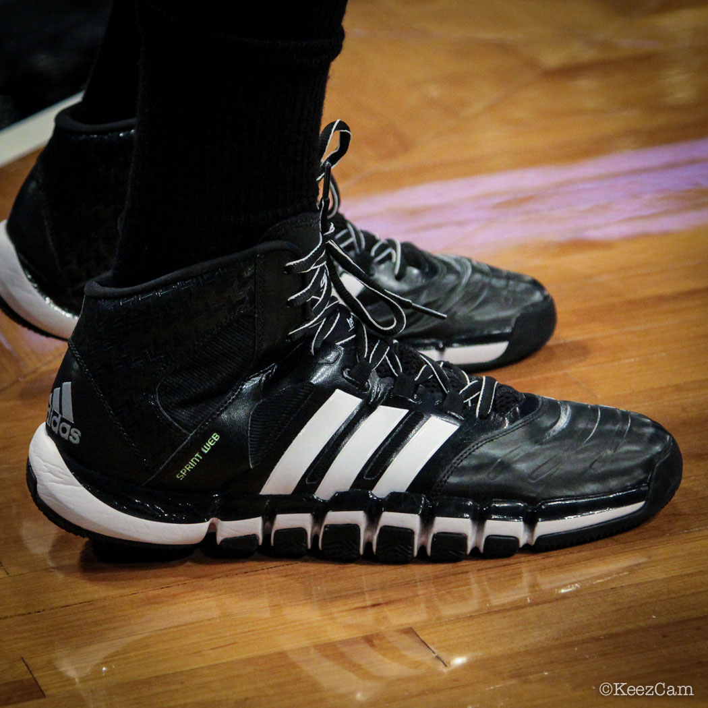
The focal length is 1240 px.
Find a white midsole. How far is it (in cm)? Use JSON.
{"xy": [190, 534], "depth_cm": 62.6}
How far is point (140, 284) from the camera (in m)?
0.60
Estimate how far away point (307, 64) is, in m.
0.56
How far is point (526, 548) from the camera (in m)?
0.64
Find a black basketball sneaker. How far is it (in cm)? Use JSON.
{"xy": [319, 427], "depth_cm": 62.2}
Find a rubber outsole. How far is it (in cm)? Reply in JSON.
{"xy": [384, 527], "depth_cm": 62.8}
